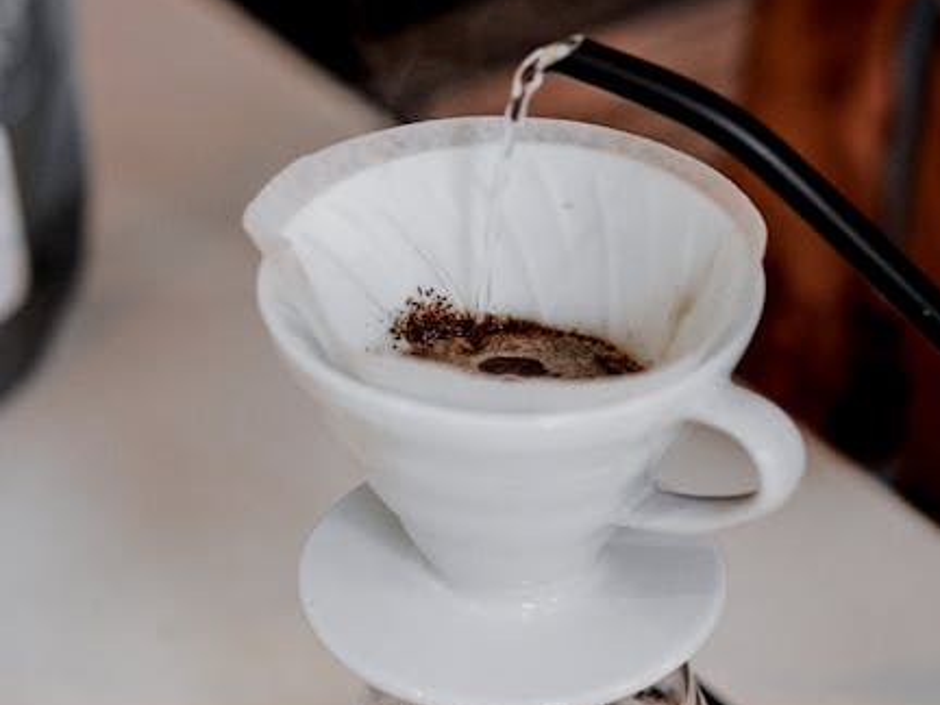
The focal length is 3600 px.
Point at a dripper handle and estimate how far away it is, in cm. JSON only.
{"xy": [756, 442], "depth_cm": 77.3}
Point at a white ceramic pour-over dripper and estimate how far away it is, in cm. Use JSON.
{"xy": [542, 266], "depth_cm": 81.5}
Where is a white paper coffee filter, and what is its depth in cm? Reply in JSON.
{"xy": [503, 244], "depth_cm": 81.3}
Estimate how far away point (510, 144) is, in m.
0.81
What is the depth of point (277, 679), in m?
1.02
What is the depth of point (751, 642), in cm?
103.6
